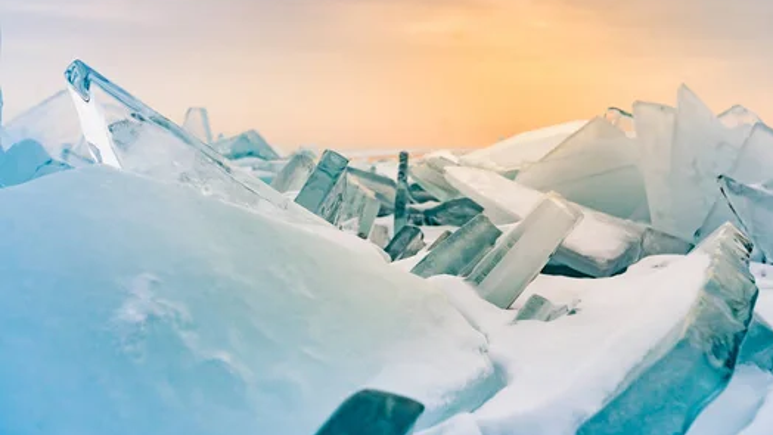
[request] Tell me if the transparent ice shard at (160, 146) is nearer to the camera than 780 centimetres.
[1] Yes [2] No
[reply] [1] Yes
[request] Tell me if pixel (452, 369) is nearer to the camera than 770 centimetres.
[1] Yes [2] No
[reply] [1] Yes
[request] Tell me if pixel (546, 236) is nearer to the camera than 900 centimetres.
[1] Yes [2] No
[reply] [1] Yes
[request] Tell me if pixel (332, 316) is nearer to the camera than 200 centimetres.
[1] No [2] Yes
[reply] [1] No
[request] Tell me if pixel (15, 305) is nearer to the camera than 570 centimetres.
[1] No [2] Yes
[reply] [2] Yes
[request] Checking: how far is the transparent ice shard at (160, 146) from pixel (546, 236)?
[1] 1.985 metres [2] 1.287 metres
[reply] [2] 1.287 metres
